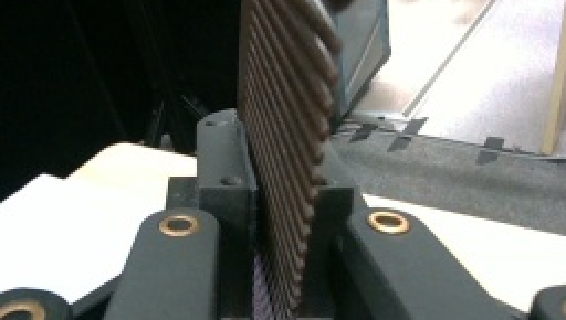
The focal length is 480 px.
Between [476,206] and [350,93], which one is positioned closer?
[476,206]

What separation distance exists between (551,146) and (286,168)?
165.7 centimetres

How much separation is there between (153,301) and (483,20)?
262.9cm

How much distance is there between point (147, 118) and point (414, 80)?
1131mm

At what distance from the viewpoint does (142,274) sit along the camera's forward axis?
0.06 meters

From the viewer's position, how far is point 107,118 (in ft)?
4.49

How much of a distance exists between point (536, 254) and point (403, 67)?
1.90 m

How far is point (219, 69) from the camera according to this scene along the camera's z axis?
1.41 metres

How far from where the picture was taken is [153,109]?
149.6 cm

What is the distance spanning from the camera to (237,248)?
9.0 cm

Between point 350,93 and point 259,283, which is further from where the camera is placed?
point 350,93

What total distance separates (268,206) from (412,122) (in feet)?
5.84

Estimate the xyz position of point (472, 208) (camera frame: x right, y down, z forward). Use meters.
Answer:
(0.515, 0.135, 1.402)

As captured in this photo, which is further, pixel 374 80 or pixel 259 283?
pixel 374 80

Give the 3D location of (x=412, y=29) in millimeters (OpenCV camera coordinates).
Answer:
(632, -649, 2491)

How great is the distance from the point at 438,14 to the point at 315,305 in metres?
2.73

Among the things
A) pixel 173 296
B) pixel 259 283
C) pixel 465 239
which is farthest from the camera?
pixel 465 239

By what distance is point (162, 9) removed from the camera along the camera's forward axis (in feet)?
4.43

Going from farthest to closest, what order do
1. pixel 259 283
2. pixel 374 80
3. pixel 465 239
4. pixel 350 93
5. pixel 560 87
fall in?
pixel 374 80 → pixel 350 93 → pixel 560 87 → pixel 465 239 → pixel 259 283

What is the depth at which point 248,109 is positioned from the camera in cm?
10.2

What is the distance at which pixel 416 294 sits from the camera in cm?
6.4

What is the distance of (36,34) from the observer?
3.713 ft

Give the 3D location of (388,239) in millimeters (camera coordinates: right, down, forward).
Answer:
(16, 12, 76)
